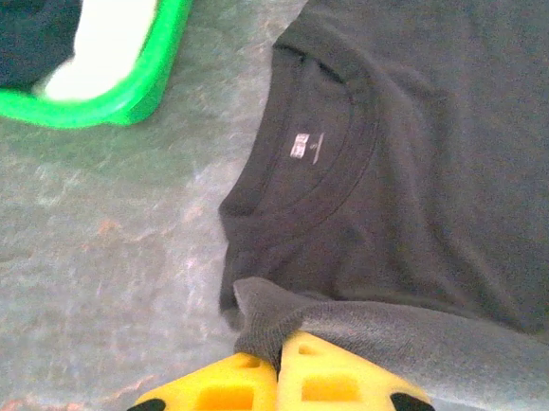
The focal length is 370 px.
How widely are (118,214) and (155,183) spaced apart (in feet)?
0.133

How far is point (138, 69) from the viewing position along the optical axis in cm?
23.8

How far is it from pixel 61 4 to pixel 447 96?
30.8cm

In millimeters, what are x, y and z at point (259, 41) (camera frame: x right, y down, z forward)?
(-14, -150, 343)

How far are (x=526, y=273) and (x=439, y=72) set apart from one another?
0.612ft

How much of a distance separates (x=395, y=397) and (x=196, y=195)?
276 millimetres

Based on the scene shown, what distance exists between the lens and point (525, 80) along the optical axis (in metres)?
0.330

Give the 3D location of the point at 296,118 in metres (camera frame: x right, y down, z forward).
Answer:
(0.019, -0.076, 0.330)

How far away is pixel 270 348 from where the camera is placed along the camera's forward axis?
0.269 ft

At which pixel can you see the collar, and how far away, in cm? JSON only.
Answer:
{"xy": [298, 190], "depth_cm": 31.9}

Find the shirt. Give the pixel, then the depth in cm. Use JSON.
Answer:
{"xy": [430, 157], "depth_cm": 32.0}

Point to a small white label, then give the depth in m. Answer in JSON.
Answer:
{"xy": [301, 148], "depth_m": 0.325}

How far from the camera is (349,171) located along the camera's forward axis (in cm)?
32.0

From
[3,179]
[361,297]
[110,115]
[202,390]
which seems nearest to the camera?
[202,390]

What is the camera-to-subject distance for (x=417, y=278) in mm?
303

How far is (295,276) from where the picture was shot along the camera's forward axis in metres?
0.306

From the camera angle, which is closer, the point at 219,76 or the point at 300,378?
the point at 300,378

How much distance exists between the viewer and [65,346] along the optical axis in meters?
0.302

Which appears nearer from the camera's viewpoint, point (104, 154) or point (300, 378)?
point (300, 378)

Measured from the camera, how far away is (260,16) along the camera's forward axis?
0.347 m
